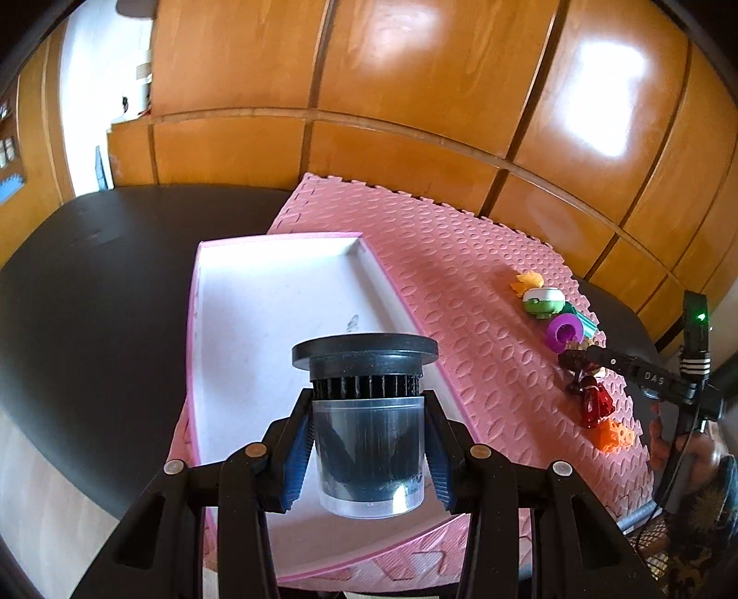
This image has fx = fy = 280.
line length the point at (276,159) to the point at (376,289) (cm): 38.1
depth to the point at (275,453) (cm): 7.4
depth to the point at (376,289) (cm): 30.0
depth reading for the point at (276,159) (cm): 47.0
